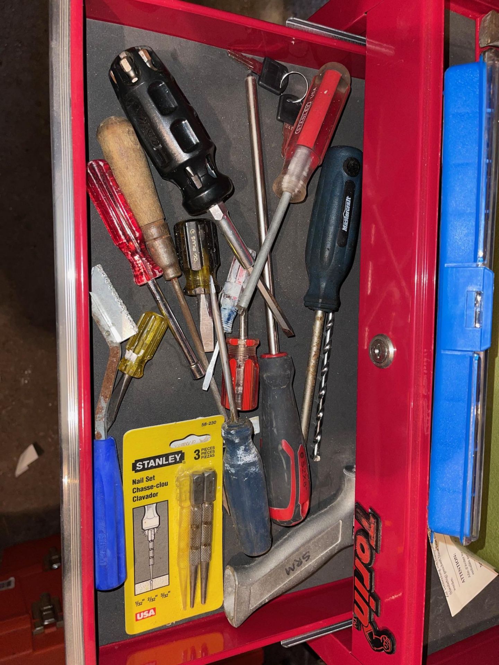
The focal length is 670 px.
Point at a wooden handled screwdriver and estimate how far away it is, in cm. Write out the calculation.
Pixel: (148, 213)
Opposite edges: (110, 120), (225, 415)
Size in pixels = sqrt((225 - 110)^2 + (415 - 120)^2) = 317 px
True size: about 21.4 cm
Depth = focal length * true size / size in pixels = 670 * 21.4 / 317 = 45.2 cm
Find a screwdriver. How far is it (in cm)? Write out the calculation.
Pixel: (275, 376)
Opposite edges: (249, 74), (289, 523)
Size in pixels = sqrt((289 - 249)^2 + (523 - 74)^2) = 451 px
True size: about 32.6 cm
Depth = focal length * true size / size in pixels = 670 * 32.6 / 451 = 48.4 cm
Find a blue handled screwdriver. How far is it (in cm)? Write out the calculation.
Pixel: (330, 265)
Opposite edges: (314, 459), (343, 145)
Size in pixels = sqrt((343 - 314)^2 + (459 - 145)^2) = 315 px
True size: about 23.4 cm
Depth = focal length * true size / size in pixels = 670 * 23.4 / 315 = 49.8 cm
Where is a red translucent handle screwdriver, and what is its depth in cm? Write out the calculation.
Pixel: (303, 154)
Opposite edges: (239, 310), (339, 64)
Size in pixels = sqrt((339 - 239)^2 + (310 - 64)^2) = 266 px
True size: about 19.1 cm
Depth = focal length * true size / size in pixels = 670 * 19.1 / 266 = 48.1 cm
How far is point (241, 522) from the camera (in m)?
0.479
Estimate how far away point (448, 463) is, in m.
0.440
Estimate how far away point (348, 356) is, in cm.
56.6
